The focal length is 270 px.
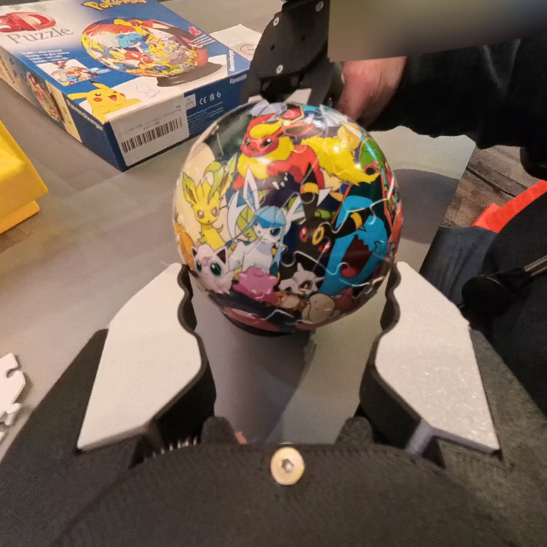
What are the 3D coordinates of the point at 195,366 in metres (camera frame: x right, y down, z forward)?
(-0.021, 0.025, 0.073)

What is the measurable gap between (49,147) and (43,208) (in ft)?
0.255

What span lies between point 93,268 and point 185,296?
151 mm

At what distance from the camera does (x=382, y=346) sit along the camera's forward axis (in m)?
0.076

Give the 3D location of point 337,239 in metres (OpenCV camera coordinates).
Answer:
(0.025, -0.013, 0.101)

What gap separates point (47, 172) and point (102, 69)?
0.106 meters

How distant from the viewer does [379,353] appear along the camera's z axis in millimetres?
73

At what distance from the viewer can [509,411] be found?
0.057m

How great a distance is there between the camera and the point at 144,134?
25.9 cm

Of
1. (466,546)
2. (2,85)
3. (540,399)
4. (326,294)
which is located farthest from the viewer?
(2,85)

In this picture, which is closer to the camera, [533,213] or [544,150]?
[533,213]

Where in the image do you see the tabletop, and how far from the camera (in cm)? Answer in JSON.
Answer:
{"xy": [74, 259], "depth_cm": 21.3}

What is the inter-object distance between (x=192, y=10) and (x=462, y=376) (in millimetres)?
668

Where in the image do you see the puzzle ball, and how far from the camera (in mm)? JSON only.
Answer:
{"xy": [286, 217], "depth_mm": 98}

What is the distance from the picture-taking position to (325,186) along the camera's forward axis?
0.321 ft

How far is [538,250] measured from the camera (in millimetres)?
193

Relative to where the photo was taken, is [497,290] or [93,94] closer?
[497,290]

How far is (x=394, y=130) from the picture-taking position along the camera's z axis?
1.266 ft

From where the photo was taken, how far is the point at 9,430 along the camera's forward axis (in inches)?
6.04
